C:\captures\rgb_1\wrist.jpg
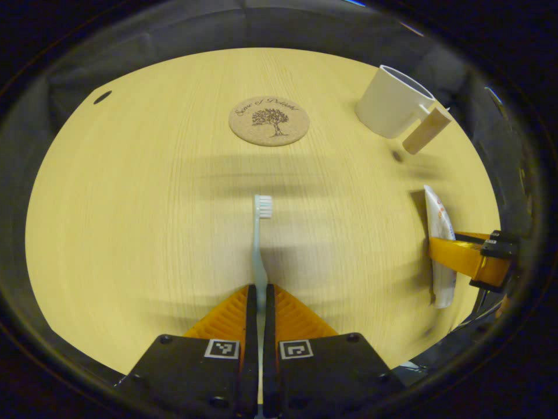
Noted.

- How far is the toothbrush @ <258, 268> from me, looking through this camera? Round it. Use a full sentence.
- The distance from the camera to the toothbrush @ <258, 268> is 16 centimetres.
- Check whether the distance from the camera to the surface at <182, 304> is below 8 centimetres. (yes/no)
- no
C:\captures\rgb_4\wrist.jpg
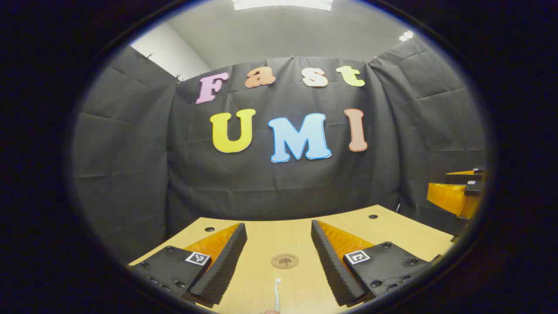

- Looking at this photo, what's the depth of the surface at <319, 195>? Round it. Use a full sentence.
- Relative to the camera, the surface at <319, 195> sits at a depth of 88 centimetres.
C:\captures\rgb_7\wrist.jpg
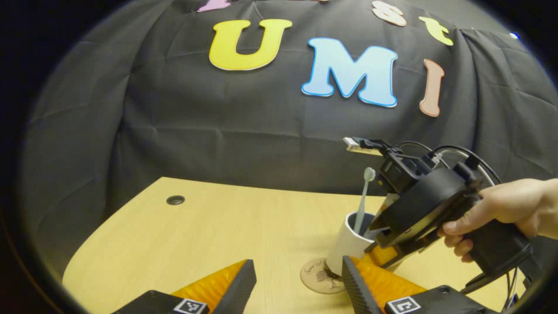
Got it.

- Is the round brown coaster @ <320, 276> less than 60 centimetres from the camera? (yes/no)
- yes
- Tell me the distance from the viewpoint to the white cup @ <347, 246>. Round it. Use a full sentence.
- The white cup @ <347, 246> has a depth from the camera of 24 centimetres.
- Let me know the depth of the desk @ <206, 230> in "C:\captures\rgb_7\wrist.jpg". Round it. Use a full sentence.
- The desk @ <206, 230> in "C:\captures\rgb_7\wrist.jpg" has a depth from the camera of 40 centimetres.
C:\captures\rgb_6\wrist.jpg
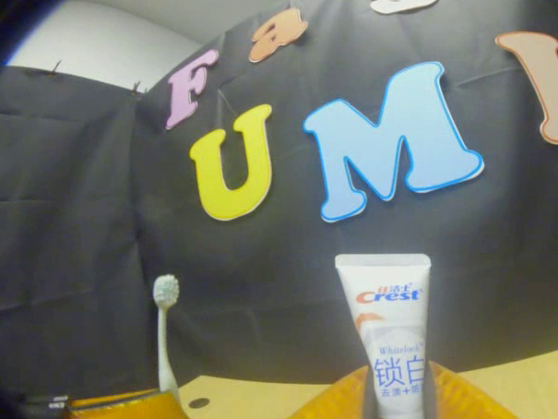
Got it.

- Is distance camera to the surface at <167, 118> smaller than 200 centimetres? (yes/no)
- yes
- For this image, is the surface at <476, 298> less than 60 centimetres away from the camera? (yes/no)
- yes
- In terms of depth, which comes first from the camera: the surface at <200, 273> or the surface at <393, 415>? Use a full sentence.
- From the camera's viewpoint, the closer of the surface at <200, 273> and the surface at <393, 415> is the surface at <393, 415>.
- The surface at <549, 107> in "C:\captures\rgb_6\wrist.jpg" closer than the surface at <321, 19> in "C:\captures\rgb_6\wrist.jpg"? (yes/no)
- yes
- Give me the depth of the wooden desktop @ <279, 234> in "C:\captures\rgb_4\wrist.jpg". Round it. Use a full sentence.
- The wooden desktop @ <279, 234> in "C:\captures\rgb_4\wrist.jpg" has a depth from the camera of 62 centimetres.
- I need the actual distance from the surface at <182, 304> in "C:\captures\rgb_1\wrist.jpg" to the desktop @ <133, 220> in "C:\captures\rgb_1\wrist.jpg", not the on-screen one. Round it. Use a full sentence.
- distance from the surface at <182, 304> in "C:\captures\rgb_1\wrist.jpg" to the desktop @ <133, 220> in "C:\captures\rgb_1\wrist.jpg" is roughly 12 centimetres
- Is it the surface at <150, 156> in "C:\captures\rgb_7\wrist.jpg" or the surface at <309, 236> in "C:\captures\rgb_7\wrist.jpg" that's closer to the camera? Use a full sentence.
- Of the surface at <150, 156> in "C:\captures\rgb_7\wrist.jpg" and the surface at <309, 236> in "C:\captures\rgb_7\wrist.jpg", the lower depth value goes to the surface at <309, 236> in "C:\captures\rgb_7\wrist.jpg".
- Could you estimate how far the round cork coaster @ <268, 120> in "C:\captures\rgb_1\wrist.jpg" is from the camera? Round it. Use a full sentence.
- Looking through the camera, the round cork coaster @ <268, 120> in "C:\captures\rgb_1\wrist.jpg" is about 22 centimetres away.
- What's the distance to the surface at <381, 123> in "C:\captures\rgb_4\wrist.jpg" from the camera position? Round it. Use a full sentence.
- The surface at <381, 123> in "C:\captures\rgb_4\wrist.jpg" sits 84 centimetres from the camera.
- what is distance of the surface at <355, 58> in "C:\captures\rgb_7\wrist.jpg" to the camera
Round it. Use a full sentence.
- Relative to the camera, the surface at <355, 58> in "C:\captures\rgb_7\wrist.jpg" sits at a depth of 66 centimetres.
